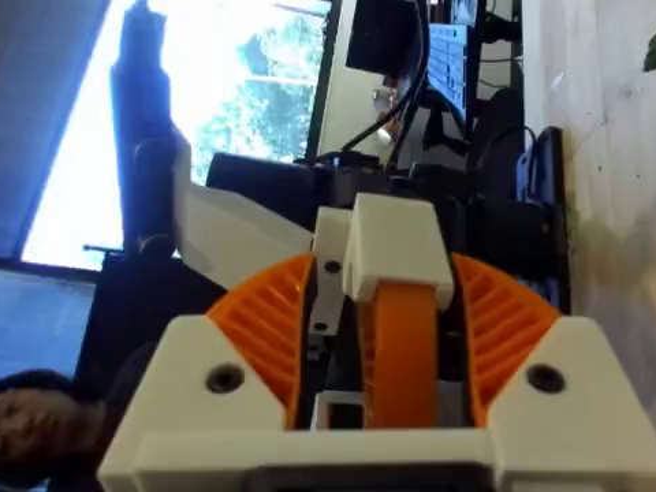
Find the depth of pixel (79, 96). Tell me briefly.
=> Seen from the camera, pixel (79, 96) lies at a depth of 2.41 metres.
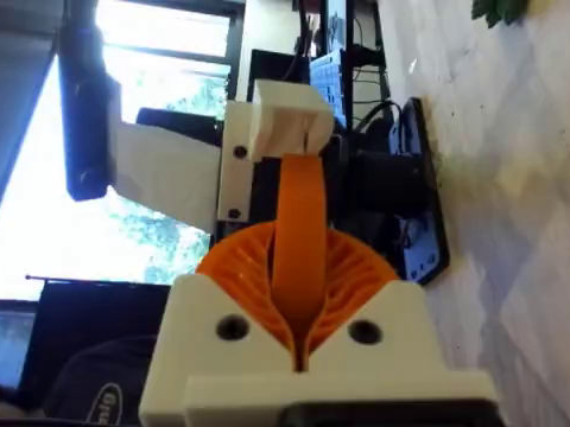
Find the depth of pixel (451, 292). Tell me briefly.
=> Seen from the camera, pixel (451, 292) lies at a depth of 0.36 metres.
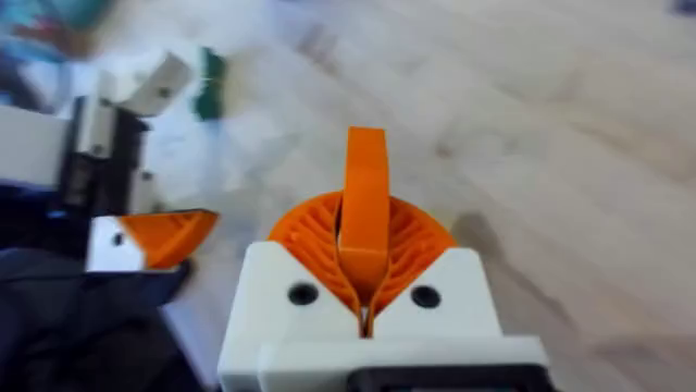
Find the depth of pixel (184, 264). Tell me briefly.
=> Seen from the camera, pixel (184, 264) lies at a depth of 0.47 metres.
